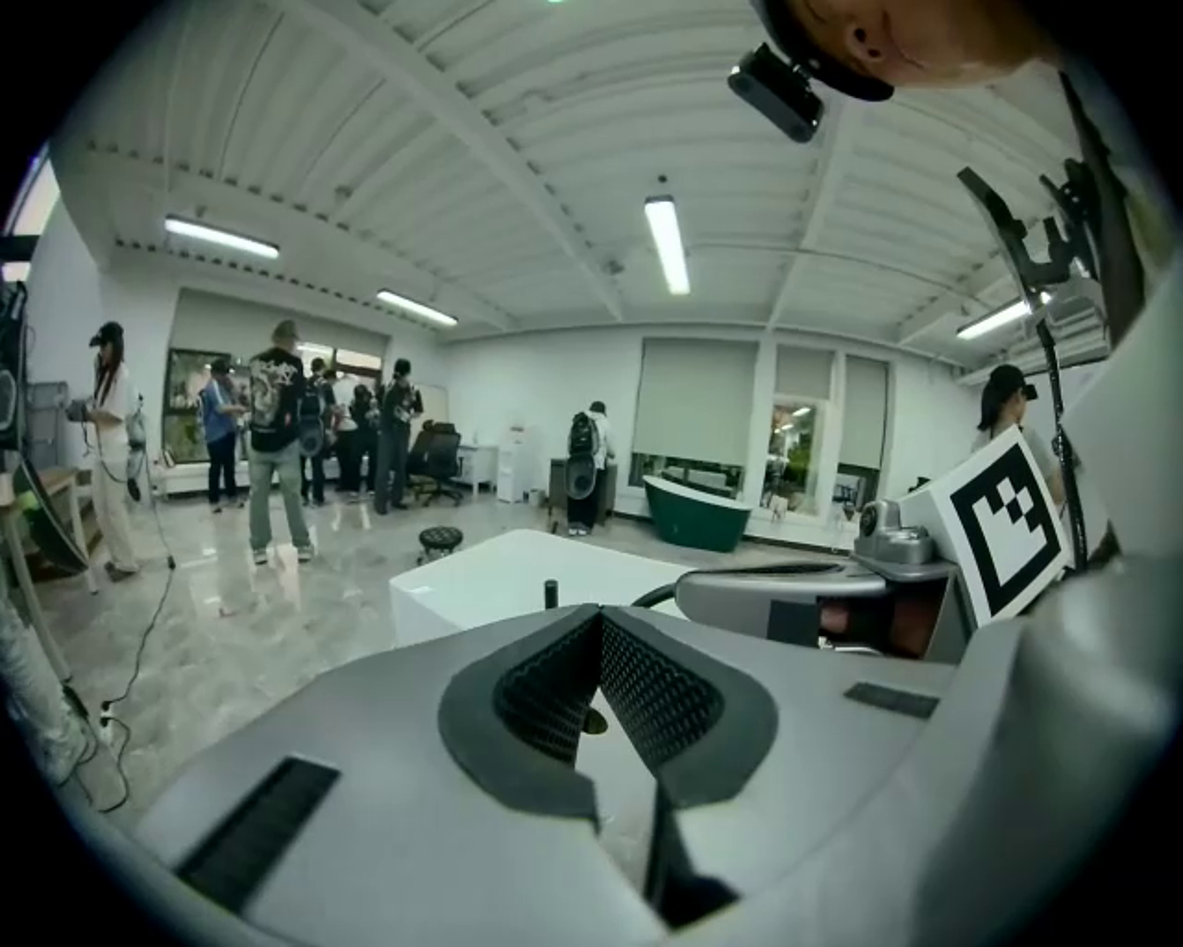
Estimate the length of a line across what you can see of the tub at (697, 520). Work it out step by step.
True size ≈ 105.6 cm
Opposite edges: (649, 505), (741, 533)
Size in pixels = √((741 − 649)² + (533 − 505)²) = 96 px
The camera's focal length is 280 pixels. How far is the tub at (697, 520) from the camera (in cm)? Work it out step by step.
Distance = focal length × true size / size in pixels = 280 × 105.6 / 96 = 308.0 cm
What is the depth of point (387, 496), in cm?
269.4
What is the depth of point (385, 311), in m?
3.597
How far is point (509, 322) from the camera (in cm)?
407.3
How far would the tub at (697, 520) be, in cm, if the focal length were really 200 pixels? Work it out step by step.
Distance = focal length × true size / size in pixels = 200 × 105.6 / 96 = 220.0 cm
